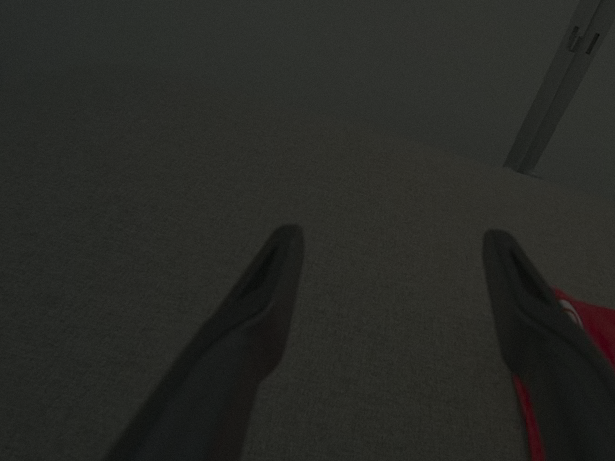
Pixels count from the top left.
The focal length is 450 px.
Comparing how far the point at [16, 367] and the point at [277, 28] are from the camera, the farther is the point at [277, 28].
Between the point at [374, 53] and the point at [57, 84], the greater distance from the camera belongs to the point at [374, 53].
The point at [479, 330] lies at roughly 25.1 centimetres from the camera.
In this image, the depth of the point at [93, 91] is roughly 42.2 centimetres.
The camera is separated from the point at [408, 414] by 20.8 centimetres.
